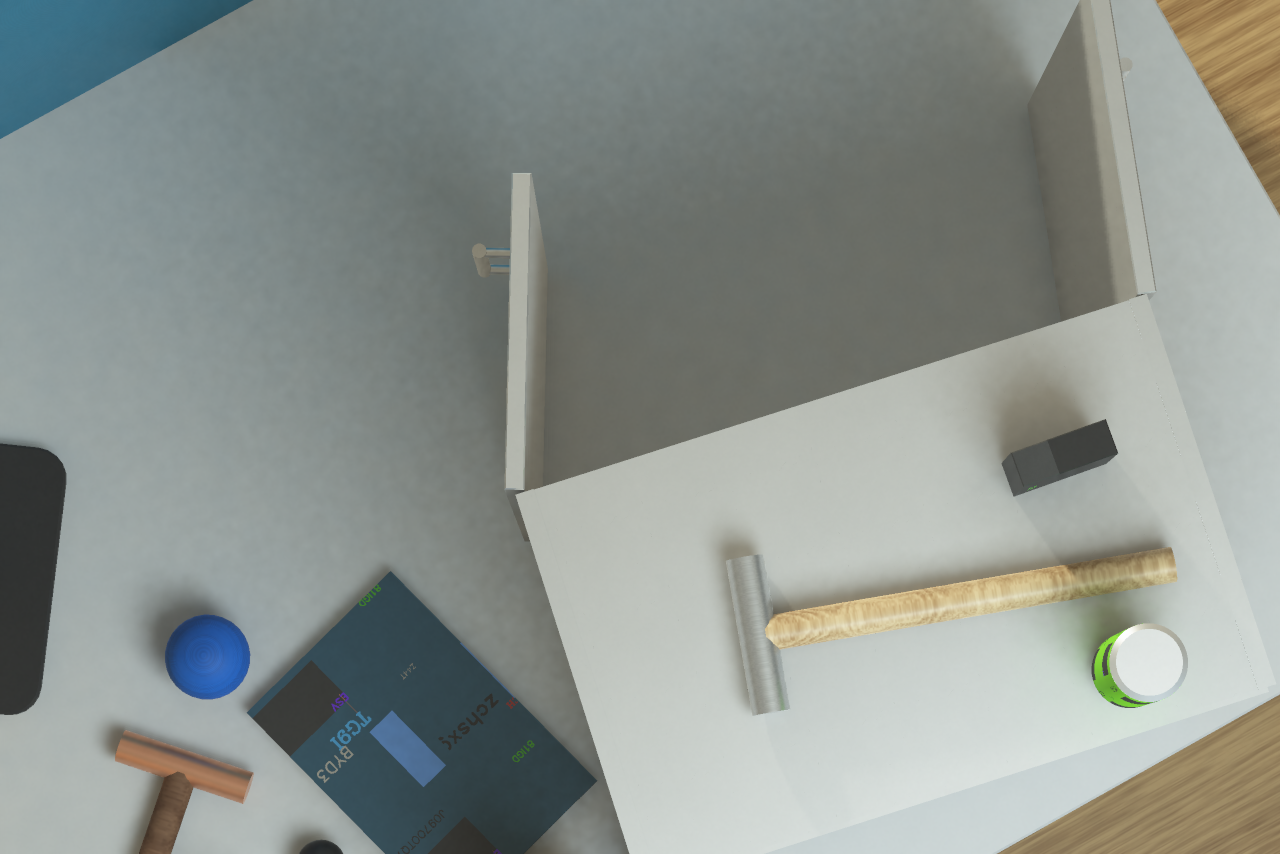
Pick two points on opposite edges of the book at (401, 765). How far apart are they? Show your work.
Real size ≈ 16.4 cm
Opposite edges: (349, 817), (493, 676)
Size in pixels = √((493 − 349)² + (817 − 676)²) = 202 px
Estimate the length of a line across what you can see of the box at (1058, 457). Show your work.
Real size ≈ 8.1 cm
Opposite edges: (1006, 476), (1112, 439)
Size in pixels = √((1112 − 1006)² + (476 − 439)²) = 112 px
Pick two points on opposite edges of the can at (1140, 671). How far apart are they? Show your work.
Real size ≈ 5.2 cm
Opposite edges: (1127, 629), (1151, 702)
Size in pixels = √((1151 − 1127)² + (702 − 629)²) = 77 px
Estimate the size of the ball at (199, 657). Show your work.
Real size ≈ 6.7 cm
Opposite edges: (165, 657), (249, 657)
Size in pixels = 249 − 165 = 84 px
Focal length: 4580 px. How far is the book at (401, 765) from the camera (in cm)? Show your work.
Depth = focal length × real size ÷ size in pixels = 4580 × 16.4 ÷ 202 = 371.8 cm
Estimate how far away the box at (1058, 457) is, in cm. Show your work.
Depth = focal length × real size ÷ size in pixels = 4580 × 8.1 ÷ 112 = 331.2 cm
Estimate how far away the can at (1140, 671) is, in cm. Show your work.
Depth = focal length × real size ÷ size in pixels = 4580 × 5.2 ÷ 77 = 309.3 cm
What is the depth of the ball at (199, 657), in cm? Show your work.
Depth = focal length × real size ÷ size in pixels = 4580 × 6.7 ÷ 84 = 365.3 cm
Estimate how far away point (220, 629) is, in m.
3.685
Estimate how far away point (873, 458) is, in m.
3.224
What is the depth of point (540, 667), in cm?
374.0
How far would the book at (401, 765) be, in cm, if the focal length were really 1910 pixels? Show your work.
Depth = focal length × real size ÷ size in pixels = 1910 × 16.4 ÷ 202 = 155.1 cm
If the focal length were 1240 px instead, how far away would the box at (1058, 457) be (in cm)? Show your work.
Depth = focal length × real size ÷ size in pixels = 1240 × 8.1 ÷ 112 = 89.7 cm
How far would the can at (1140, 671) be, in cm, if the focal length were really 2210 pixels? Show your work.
Depth = focal length × real size ÷ size in pixels = 2210 × 5.2 ÷ 77 = 149.2 cm
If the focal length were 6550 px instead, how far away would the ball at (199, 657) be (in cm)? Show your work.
Depth = focal length × real size ÷ size in pixels = 6550 × 6.7 ÷ 84 = 522.4 cm
